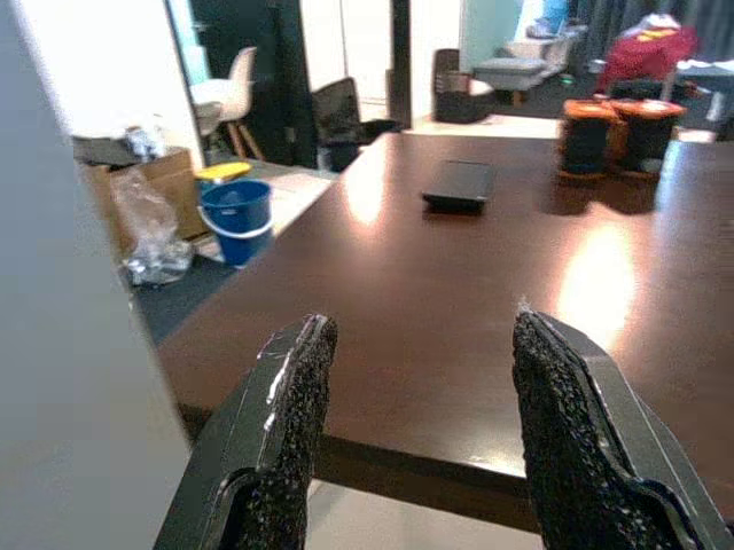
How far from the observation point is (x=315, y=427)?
9.0 cm

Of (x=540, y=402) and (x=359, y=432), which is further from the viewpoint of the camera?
(x=359, y=432)

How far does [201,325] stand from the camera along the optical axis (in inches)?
14.81

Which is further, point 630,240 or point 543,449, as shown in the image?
point 630,240

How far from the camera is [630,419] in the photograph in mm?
71

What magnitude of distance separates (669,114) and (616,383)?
0.607 metres

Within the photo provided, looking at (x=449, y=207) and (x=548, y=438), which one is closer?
(x=548, y=438)

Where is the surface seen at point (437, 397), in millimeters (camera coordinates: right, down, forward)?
(43, 74, 288)

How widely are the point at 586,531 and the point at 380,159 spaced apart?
27.88 inches

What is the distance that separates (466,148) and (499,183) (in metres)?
0.194

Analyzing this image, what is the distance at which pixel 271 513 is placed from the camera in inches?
2.58

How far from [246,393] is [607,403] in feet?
0.193

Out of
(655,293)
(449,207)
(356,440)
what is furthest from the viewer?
(449,207)

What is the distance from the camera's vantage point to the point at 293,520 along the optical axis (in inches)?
2.81

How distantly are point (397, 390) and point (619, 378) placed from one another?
226 mm

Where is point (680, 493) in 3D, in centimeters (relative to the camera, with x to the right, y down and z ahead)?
(4.2, 2.9, 6.3)

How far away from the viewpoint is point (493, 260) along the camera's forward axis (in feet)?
1.423

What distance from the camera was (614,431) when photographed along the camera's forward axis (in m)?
0.070

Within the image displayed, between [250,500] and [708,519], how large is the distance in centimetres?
6.1

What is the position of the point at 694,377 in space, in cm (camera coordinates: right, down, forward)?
(20.0, 6.3, 28.8)

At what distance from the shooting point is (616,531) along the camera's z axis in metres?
0.064

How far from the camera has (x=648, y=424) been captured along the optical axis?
7.0 cm

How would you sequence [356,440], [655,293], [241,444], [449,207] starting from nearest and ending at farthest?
[241,444] < [356,440] < [655,293] < [449,207]
